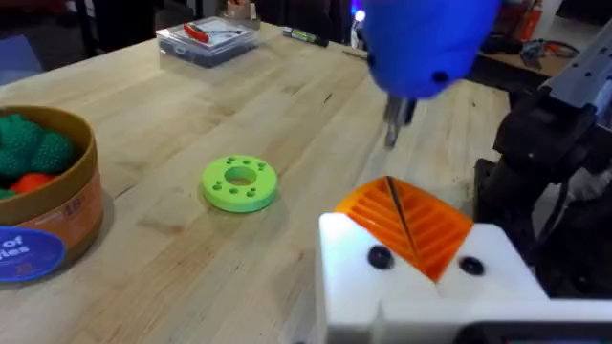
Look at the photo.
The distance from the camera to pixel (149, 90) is 583 millimeters.
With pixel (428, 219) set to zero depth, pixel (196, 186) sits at 283 millimeters.
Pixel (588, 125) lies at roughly 337 millimeters from the camera.
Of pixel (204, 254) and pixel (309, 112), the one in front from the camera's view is pixel (204, 254).
